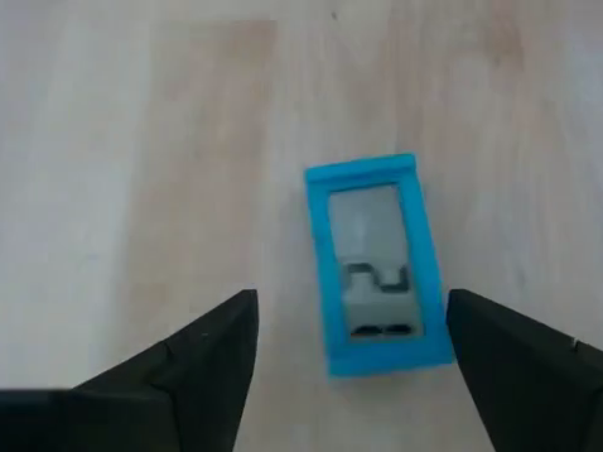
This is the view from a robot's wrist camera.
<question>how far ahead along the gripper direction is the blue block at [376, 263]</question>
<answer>1.5 centimeters</answer>
